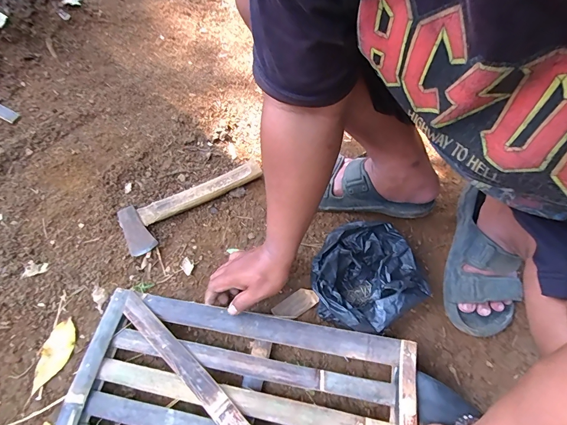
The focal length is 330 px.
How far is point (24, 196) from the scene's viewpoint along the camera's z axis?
1.952 feet

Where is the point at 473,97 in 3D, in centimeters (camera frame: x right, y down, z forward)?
(10.9, -6.6, 18.8)

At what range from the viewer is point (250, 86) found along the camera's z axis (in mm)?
762

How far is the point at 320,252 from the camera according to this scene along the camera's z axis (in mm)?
551

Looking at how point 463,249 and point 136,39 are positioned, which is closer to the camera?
point 463,249

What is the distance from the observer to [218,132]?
681mm

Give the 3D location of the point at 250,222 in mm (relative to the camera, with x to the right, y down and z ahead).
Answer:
(-62, 18, 617)

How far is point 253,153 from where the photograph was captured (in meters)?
0.69

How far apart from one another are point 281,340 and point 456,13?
17.35 inches

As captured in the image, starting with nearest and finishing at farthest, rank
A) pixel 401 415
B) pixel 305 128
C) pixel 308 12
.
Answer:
pixel 308 12, pixel 305 128, pixel 401 415

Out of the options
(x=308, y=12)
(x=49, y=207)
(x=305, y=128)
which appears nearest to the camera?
(x=308, y=12)

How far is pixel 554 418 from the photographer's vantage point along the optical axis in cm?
24.9

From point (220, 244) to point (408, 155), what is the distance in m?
0.35

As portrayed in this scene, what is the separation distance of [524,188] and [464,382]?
1.452 feet

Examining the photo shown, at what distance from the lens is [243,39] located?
2.782 ft

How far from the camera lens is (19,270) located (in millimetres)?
553

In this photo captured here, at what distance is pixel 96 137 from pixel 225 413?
0.54 metres

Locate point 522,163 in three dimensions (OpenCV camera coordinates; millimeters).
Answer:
(138, -29, 191)

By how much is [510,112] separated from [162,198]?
55.4 cm

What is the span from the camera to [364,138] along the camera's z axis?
0.48 metres

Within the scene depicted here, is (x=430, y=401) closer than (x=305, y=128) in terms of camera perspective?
No

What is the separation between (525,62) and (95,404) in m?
0.59

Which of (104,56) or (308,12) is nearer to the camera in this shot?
(308,12)
